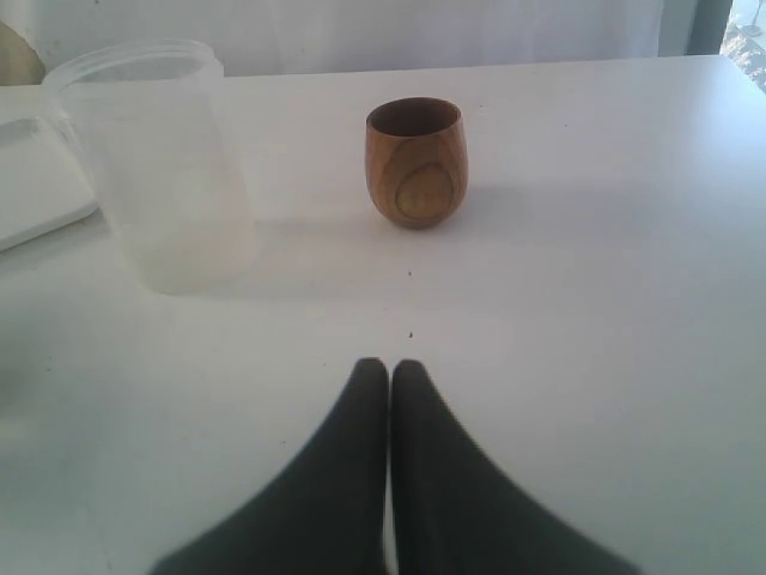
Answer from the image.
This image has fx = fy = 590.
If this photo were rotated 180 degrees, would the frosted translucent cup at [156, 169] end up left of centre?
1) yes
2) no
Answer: 2) no
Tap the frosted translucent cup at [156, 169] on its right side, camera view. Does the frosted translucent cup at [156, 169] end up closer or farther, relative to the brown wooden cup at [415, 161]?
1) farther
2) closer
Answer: 1) farther
